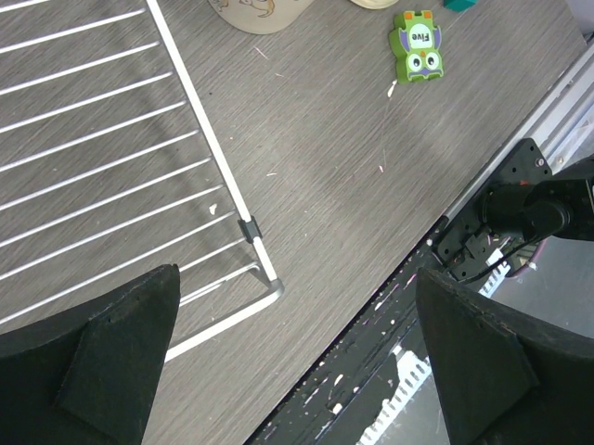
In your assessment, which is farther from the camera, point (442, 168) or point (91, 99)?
point (442, 168)

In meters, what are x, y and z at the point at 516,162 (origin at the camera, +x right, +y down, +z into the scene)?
(0.273, -0.074, 0.492)

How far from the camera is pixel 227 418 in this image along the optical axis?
39.8 centimetres

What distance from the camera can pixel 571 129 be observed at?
0.533 meters

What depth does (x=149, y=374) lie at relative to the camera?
121mm

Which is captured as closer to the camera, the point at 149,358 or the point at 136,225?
the point at 149,358

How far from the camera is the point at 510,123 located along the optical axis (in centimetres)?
49.8

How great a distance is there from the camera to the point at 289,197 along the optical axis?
401 mm

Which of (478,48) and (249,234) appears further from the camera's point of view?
(478,48)

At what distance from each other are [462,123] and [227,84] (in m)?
0.278

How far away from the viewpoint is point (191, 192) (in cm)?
36.7

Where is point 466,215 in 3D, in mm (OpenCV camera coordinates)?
(201, -8, 472)

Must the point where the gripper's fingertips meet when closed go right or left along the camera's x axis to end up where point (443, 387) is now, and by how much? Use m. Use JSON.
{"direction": "right", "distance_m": 0.044}

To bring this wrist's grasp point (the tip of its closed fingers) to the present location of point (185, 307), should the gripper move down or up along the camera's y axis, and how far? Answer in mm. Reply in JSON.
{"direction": "down", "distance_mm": 60}

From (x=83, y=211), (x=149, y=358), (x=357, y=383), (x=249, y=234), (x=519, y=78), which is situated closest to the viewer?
(x=149, y=358)

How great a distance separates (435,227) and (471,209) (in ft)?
0.165

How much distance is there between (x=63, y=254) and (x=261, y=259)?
16.7 cm

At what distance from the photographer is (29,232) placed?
323mm

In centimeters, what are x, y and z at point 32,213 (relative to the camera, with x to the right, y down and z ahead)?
(-21.3, -0.7, 32.4)

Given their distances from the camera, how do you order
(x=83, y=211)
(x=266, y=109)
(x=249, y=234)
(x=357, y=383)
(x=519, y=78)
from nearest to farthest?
1. (x=249, y=234)
2. (x=83, y=211)
3. (x=266, y=109)
4. (x=357, y=383)
5. (x=519, y=78)

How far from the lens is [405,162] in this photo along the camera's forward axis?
44.6 cm

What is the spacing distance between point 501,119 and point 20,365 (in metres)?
0.542

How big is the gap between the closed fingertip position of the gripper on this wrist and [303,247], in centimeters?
26.2

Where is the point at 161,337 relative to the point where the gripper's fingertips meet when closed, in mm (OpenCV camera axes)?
(-44, 19, -19)

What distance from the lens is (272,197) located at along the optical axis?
15.54 inches

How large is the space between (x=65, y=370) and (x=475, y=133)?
1.628 ft

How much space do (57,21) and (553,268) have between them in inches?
24.80
